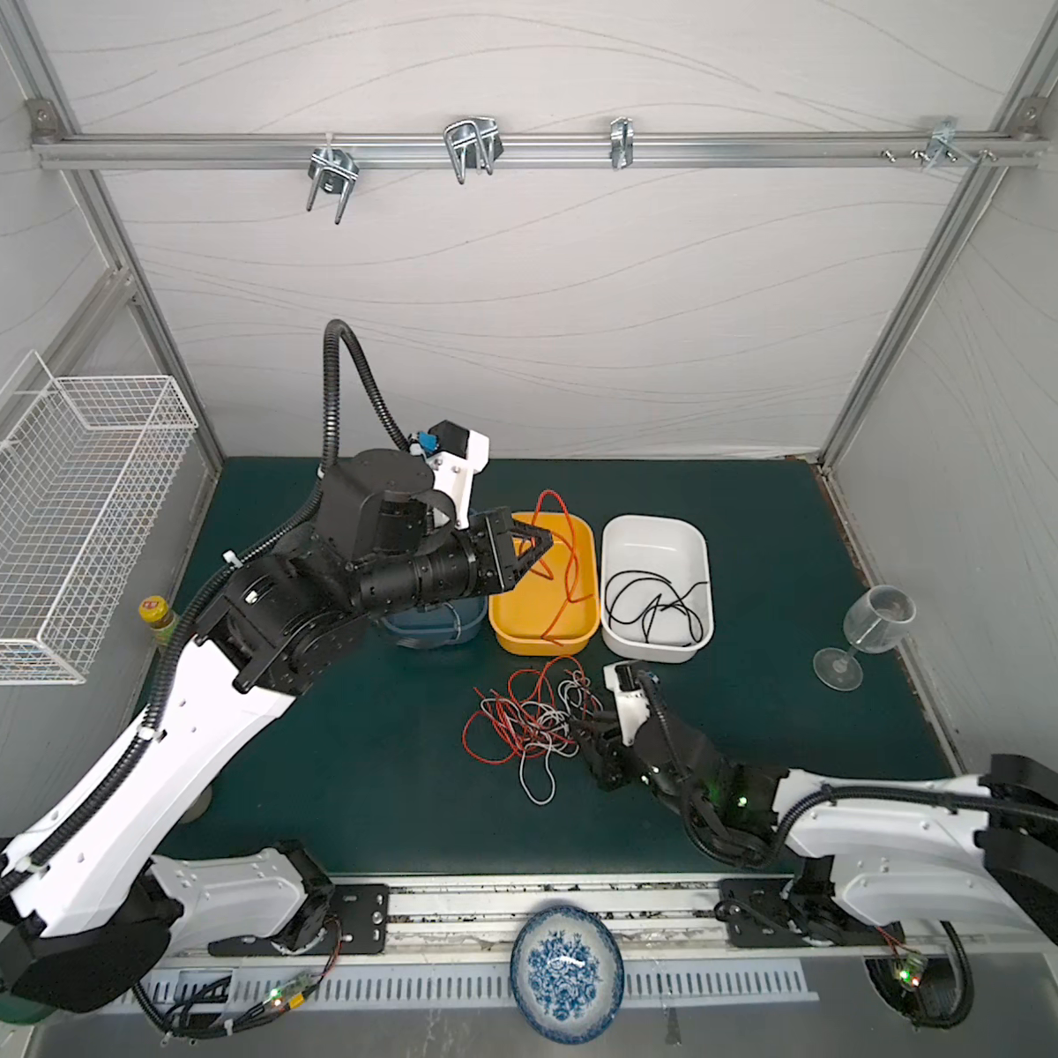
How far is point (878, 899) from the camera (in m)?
0.624
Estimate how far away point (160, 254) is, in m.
0.944
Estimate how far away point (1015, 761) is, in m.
0.484
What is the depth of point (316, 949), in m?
0.724
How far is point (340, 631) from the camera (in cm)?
40.5
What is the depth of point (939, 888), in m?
0.542
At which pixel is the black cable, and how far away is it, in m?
(687, 609), 1.023 m
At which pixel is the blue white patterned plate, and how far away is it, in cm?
(568, 967), 71.2 cm
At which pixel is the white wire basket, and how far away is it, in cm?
(5, 567), 68.5 cm
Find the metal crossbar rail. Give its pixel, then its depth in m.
(311, 152), 0.787 m
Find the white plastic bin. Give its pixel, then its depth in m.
(657, 584), 1.067 m
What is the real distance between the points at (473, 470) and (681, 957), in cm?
61.7
